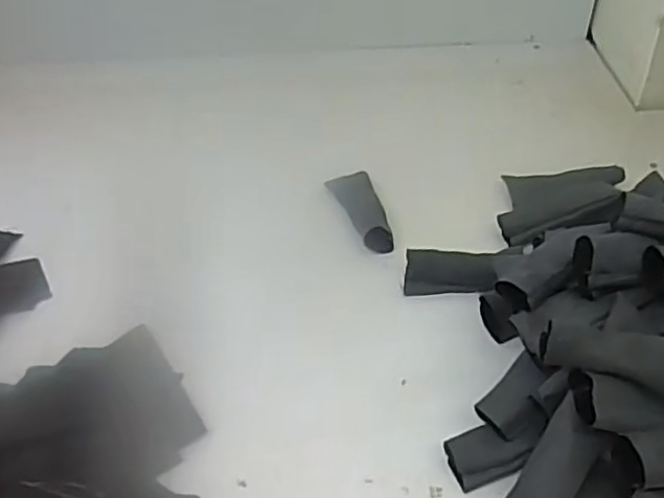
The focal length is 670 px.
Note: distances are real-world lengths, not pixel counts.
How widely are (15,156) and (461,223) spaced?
48.6cm

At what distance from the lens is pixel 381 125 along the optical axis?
737mm

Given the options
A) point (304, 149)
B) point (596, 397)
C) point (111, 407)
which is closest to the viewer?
point (596, 397)

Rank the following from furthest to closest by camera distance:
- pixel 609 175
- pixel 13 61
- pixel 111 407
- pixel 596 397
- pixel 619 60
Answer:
1. pixel 13 61
2. pixel 619 60
3. pixel 609 175
4. pixel 111 407
5. pixel 596 397

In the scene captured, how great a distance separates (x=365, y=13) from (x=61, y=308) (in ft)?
2.02

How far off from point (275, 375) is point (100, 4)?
628 millimetres

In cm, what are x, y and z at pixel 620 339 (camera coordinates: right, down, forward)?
(17.1, 5.4, 39.0)

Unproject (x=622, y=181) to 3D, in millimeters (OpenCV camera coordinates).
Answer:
(268, -62, 606)

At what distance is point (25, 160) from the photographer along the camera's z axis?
741 mm

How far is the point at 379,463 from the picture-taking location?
45.4cm

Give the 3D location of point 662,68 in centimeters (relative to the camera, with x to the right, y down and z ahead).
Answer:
(36.2, -19.8, 71.7)

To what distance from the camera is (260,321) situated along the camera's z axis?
546 mm

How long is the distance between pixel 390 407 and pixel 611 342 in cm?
16.5

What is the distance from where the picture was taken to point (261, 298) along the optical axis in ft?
1.85

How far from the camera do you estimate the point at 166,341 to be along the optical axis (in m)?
0.53

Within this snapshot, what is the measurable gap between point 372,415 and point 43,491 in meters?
0.22

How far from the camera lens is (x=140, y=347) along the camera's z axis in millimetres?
525

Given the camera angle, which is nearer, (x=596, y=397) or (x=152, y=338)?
(x=596, y=397)

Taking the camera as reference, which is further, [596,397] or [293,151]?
[293,151]

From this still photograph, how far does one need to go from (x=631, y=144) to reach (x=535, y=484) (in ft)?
1.42

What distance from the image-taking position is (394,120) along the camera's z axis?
0.74 metres

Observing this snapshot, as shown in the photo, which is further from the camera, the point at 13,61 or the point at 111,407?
the point at 13,61

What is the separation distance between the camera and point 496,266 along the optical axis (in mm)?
500
